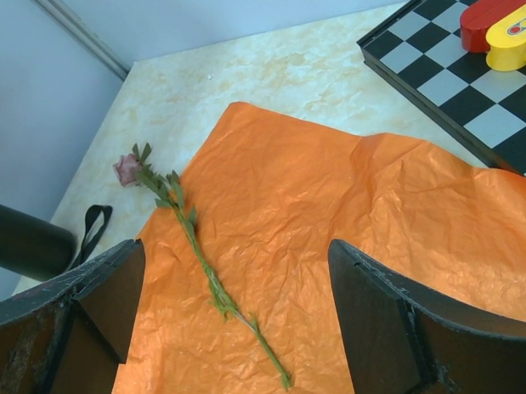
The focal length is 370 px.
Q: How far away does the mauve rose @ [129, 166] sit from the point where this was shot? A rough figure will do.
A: 0.62 m
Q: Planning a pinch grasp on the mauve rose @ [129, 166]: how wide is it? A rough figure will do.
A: 0.05 m
